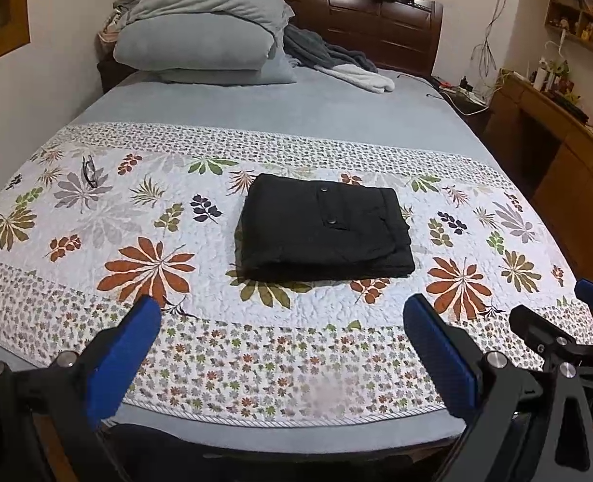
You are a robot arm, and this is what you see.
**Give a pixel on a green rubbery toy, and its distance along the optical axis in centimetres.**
not found

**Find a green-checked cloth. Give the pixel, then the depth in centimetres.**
no green-checked cloth in this image

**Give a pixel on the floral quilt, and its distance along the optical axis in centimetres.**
<145, 208>, 60 cm

